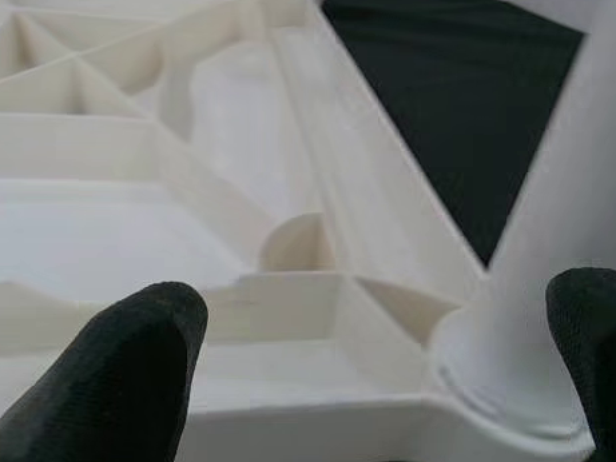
Q1. From where the camera stands, is the point at x=544, y=441 or the point at x=154, y=439 closer?
A1. The point at x=154, y=439

Q2. From where the camera stands, is the point at x=102, y=326 or the point at x=599, y=257 closer?
A2. The point at x=102, y=326

Q3. From where the camera stands, is the point at x=460, y=377 or the point at x=127, y=357 closer?
A3. The point at x=127, y=357

Q4. Distance from the point at x=154, y=439 to the point at x=599, y=257 in centimeters? A rough figure will do.
A4. Approx. 11 cm

Q5. How distant is the point at x=460, y=377 from the point at x=544, y=441 in centimeters? A rough figure will do.
A5. Approx. 3 cm

